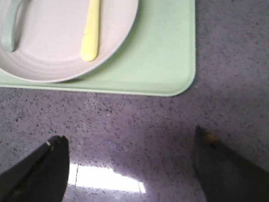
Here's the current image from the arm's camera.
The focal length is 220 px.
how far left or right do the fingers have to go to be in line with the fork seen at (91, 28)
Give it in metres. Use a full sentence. The lateral move that lines the hand up with the fork seen at (91, 28) is 0.049 meters left.
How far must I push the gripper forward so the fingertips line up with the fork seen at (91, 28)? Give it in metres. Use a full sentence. To be level with the fork seen at (91, 28), the gripper must still advance 0.209 meters.
